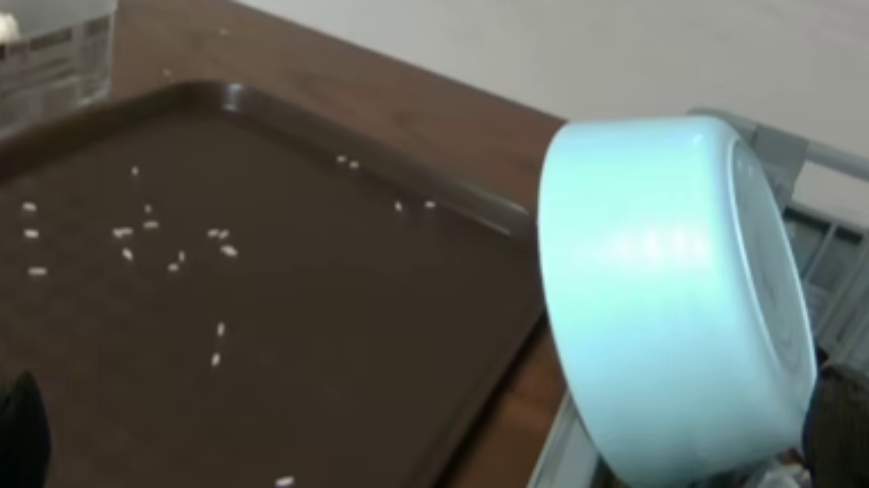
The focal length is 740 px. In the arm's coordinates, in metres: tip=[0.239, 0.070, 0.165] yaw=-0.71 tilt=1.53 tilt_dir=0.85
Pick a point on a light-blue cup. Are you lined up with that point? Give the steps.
Light-blue cup: pixel (672, 282)
Spot straight below the gripper: below the picture
Gap right in the picture: about 0.066 m
Gap up in the picture: about 0.083 m
Picture right, in the arm's axes = (cos(yaw), sin(yaw)) = (cos(-0.71), sin(-0.71)) = (0.758, -0.652)
Picture up, in the arm's axes = (-sin(yaw), cos(yaw)) = (0.652, 0.758)
Move = gap right * picture right + gap up * picture up = 0.066 * (0.758, -0.652) + 0.083 * (0.652, 0.758) = (0.104, 0.020) m
Target = tip + move = (0.239, 0.070) + (0.104, 0.020) = (0.343, 0.090) m
Distance to move = sqrt(0.104^2 + 0.020^2) = 0.106 m
Lined up (within 0.02 m)? 0.106 >= 0.02, so no
